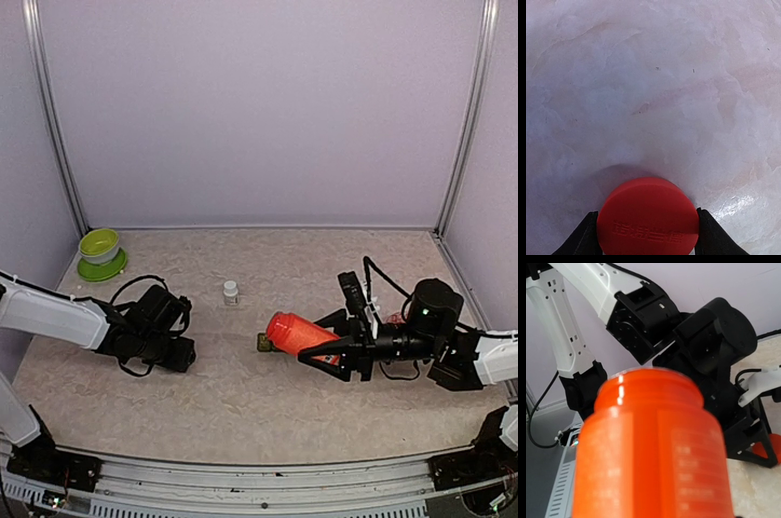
Point x=739, y=164 and the red cap at x=646, y=216: which is further from the camera? Tell me briefly.
Point x=739, y=164, by depth.
How far does the camera sit from point x=560, y=143? Tell me briefly.
Point x=560, y=143 sits about 99 millimeters away.
does the camera sit more than 290 millimeters from point x=720, y=11
Yes or no?
no
Quick one: depth of point x=715, y=121? Tell me briefly.
Somewhere near 107 millimeters.
I'm wondering how far point x=648, y=226 is from point x=560, y=143. Tell me briefly.
About 66 millimeters.
Quick one: depth of point x=745, y=169? Tell me briefly.
Depth: 106 millimeters.
